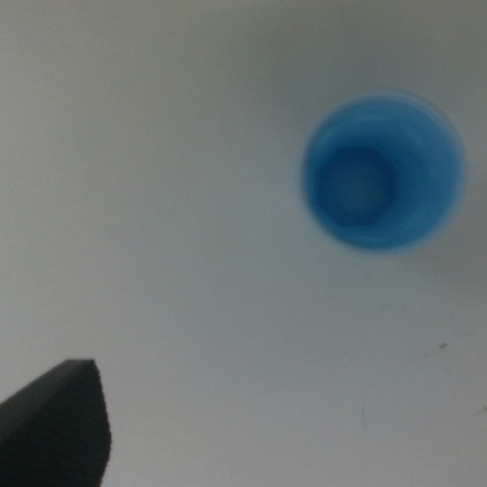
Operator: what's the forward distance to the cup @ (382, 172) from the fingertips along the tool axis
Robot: Around 21.9 cm to go.
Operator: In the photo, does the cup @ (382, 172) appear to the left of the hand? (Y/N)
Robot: N
